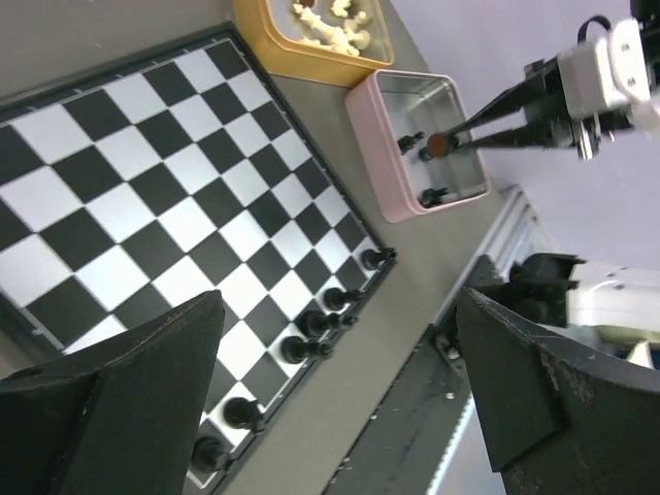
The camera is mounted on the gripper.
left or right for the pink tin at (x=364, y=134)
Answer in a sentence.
To center on the pink tin at (x=364, y=134), the arm must translate right.

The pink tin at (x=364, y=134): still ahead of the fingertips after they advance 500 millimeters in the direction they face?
no

